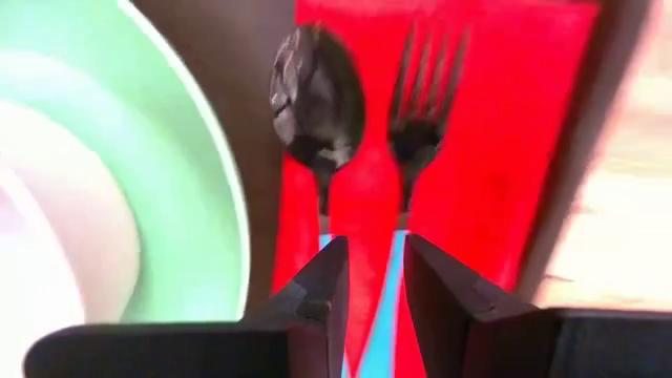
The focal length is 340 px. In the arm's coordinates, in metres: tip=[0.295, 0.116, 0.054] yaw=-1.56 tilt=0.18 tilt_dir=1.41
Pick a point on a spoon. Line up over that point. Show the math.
Spoon: pixel (315, 95)
Going straight down, the gripper lands at: (386, 188)
Gap right in the picture ≈ -0.030 m
Gap up in the picture ≈ 0.044 m
Picture right, in the arm's axes = (cos(yaw), sin(yaw)) = (cos(-1.56), sin(-1.56)) = (0.011, -1.000)
Picture up, in the arm's axes = (-sin(yaw), cos(yaw)) = (1.000, 0.011)
Move = gap right · picture right + gap up · picture up = -0.030 · (0.011, -1.000) + 0.044 · (1.000, 0.011) = (0.044, 0.030) m
Target = tip + move = (0.295, 0.116) + (0.044, 0.030) = (0.339, 0.146) m
Length of the move = √(0.044² + 0.030²) = 0.053 m
Lined up already (within 0.02 m)? 0.053 ≥ 0.02, so no
